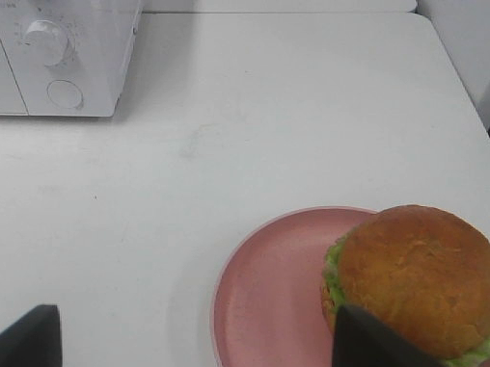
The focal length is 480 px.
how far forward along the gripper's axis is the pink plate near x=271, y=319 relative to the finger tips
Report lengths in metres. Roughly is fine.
0.21 m.
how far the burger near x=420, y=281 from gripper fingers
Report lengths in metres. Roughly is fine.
The fingertips are 0.22 m from the burger near x=420, y=281.
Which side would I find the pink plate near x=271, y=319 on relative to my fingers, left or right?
I'm going with right.
